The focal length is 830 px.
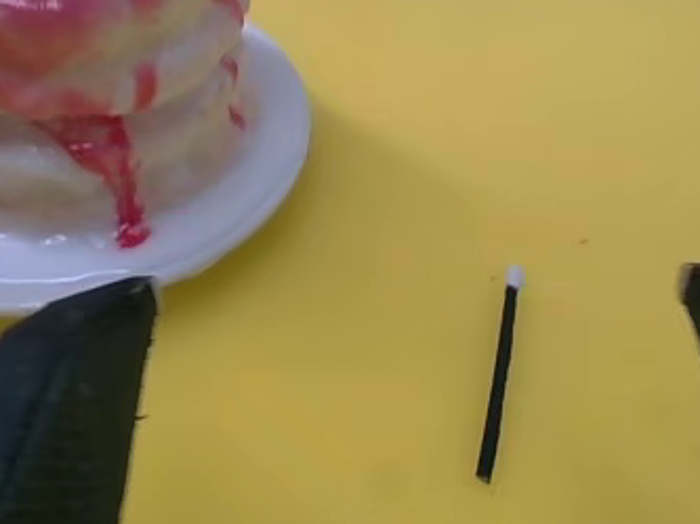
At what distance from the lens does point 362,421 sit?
0.538ft

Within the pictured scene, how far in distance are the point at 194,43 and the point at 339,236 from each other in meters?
0.060

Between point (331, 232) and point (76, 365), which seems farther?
point (331, 232)

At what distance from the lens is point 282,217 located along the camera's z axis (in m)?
0.201

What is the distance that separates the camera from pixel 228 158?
189 millimetres

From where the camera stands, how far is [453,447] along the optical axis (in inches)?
6.33

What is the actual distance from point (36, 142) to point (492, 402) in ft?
0.338

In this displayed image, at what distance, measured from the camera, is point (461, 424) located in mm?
165

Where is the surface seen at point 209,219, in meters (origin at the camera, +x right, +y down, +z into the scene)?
(-0.031, -0.009, 0.182)

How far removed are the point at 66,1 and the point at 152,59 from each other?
0.064 ft

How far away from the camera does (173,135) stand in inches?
6.69

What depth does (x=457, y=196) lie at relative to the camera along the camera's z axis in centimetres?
20.8

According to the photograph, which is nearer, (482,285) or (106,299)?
(106,299)

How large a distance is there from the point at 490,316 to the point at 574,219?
0.040 meters

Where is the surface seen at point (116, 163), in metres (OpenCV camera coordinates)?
(-0.047, -0.020, 0.167)

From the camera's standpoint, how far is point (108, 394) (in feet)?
0.275

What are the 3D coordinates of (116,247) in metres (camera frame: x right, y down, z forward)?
(-0.049, -0.003, 0.174)

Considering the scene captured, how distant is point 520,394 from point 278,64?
10.8cm

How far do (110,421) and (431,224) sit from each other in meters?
0.128

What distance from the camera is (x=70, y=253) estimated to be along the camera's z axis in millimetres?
171
